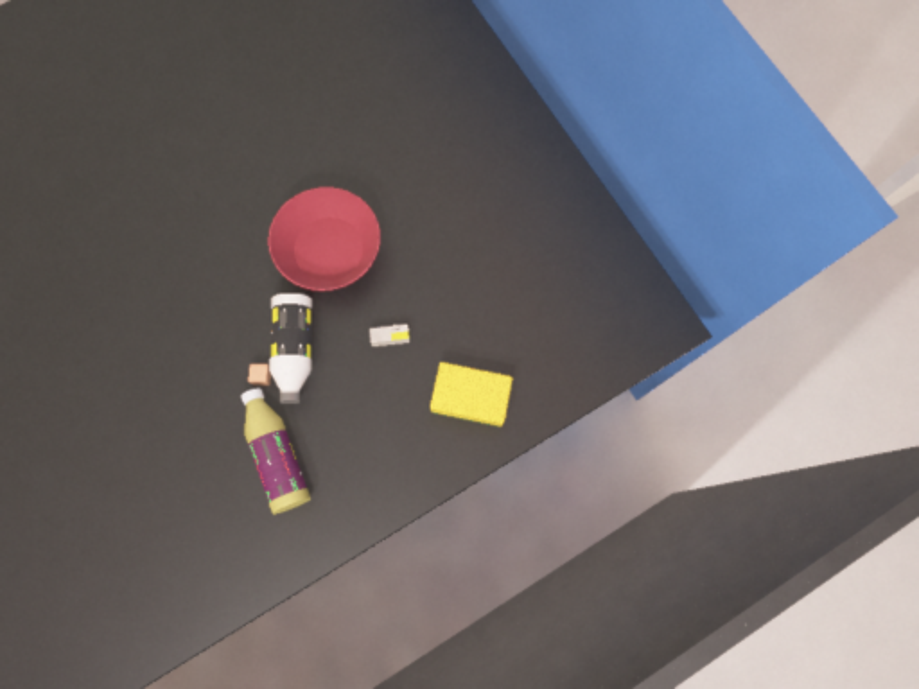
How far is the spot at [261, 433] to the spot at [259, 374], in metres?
0.100

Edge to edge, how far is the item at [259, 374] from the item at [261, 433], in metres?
0.013

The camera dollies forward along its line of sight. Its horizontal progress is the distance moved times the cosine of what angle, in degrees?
75

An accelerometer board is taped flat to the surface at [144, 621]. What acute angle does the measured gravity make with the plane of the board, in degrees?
90

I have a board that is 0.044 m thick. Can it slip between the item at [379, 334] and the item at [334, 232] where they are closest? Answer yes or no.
yes

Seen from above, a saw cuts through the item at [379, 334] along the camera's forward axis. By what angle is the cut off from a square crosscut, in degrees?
7

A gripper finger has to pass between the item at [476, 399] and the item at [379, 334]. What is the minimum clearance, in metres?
0.065

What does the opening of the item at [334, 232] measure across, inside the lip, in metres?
0.169

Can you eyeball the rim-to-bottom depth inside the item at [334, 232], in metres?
0.045

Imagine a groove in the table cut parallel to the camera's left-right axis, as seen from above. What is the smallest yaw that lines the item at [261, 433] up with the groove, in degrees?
67

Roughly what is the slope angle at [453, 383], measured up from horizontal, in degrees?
0

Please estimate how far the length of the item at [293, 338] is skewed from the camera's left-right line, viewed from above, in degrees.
88

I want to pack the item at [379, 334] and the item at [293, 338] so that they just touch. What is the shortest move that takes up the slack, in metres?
0.090

